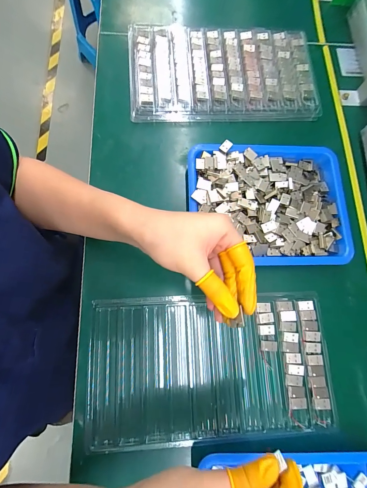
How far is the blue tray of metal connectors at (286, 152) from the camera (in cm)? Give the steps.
Edge pixels: (187, 204), (346, 204)
Actual span ≈ 22.1 cm
Span in the image = 346 - 187 = 159 px
Focal length ≈ 250 px
Distance = focal length × actual span / span in the image = 250 × 22.1 / 159 = 34.7 cm
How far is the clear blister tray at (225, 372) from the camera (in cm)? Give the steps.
Edge pixels: (87, 378), (329, 364)
Actual span ≈ 29.6 cm
Span in the image = √((329 - 87)² + (378 - 364)²) = 242 px
Distance = focal length × actual span / span in the image = 250 × 29.6 / 242 = 30.6 cm
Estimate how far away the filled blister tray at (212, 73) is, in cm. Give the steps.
Edge pixels: (129, 75), (314, 75)
Actual span ≈ 29.2 cm
Span in the image = 314 - 129 = 185 px
Distance = focal length × actual span / span in the image = 250 × 29.2 / 185 = 39.5 cm
